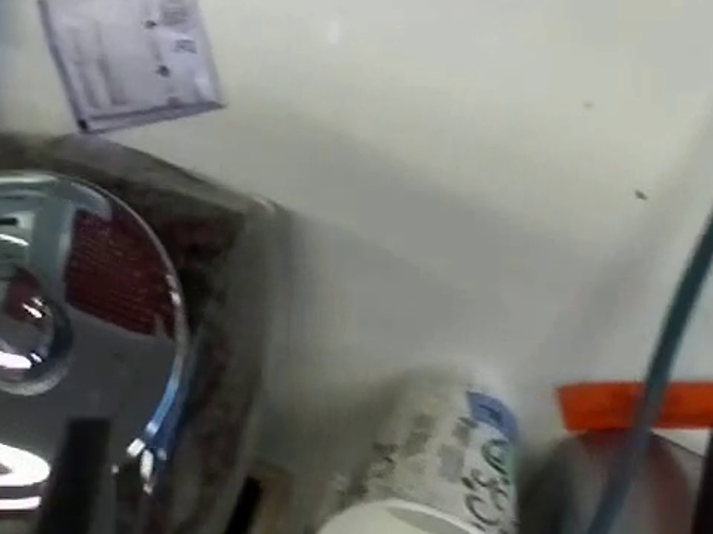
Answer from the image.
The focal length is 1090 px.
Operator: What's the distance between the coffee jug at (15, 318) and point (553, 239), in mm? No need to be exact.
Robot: 236
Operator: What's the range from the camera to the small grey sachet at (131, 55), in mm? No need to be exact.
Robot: 489
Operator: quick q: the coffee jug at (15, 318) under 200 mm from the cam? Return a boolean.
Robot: False
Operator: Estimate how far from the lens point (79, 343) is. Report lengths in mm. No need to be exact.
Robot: 396
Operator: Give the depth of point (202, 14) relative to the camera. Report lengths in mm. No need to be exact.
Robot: 474
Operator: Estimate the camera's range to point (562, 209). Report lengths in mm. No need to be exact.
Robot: 486
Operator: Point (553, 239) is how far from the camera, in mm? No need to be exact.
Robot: 495
